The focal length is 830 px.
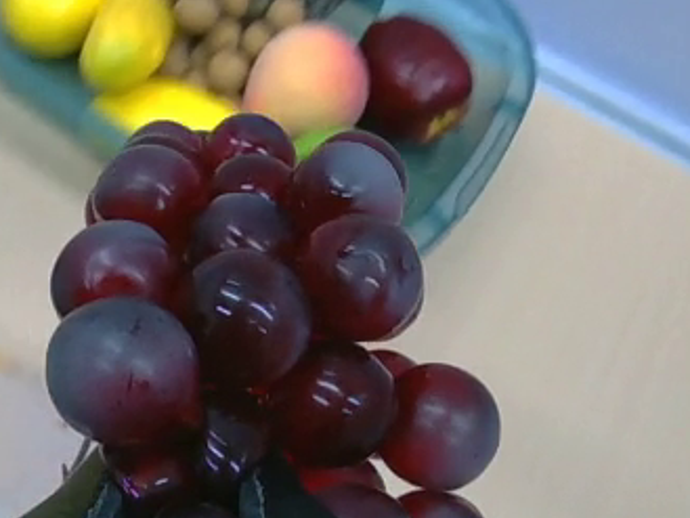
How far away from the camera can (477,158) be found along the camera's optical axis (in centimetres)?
51.2

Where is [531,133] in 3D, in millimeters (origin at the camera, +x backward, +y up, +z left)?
(-632, 89, -132)

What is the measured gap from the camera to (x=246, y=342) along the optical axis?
12.1cm

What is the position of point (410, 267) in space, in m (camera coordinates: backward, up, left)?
(-0.134, -0.002, -0.010)

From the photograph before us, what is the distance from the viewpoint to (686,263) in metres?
0.609

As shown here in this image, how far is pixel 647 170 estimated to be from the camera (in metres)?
0.640

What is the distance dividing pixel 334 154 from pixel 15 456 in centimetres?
24.0

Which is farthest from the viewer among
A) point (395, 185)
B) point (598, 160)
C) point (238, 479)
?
point (598, 160)

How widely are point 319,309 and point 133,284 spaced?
30 millimetres

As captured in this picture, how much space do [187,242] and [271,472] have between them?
44 mm

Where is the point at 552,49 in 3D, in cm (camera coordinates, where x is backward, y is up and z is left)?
(-65.5, 15.3, -15.0)

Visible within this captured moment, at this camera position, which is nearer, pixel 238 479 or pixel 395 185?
pixel 238 479

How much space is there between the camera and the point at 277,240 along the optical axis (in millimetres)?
137

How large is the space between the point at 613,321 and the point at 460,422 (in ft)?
1.519

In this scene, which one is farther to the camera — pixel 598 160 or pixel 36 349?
pixel 598 160

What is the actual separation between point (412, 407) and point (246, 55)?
1.461 feet

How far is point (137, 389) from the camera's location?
0.104 meters

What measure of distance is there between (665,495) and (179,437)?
1.571ft

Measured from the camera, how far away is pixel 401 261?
0.133 metres

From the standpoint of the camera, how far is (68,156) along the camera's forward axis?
0.534 metres

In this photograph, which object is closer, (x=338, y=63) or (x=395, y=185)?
(x=395, y=185)

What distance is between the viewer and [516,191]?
0.605m

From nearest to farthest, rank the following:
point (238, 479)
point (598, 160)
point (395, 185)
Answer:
point (238, 479)
point (395, 185)
point (598, 160)
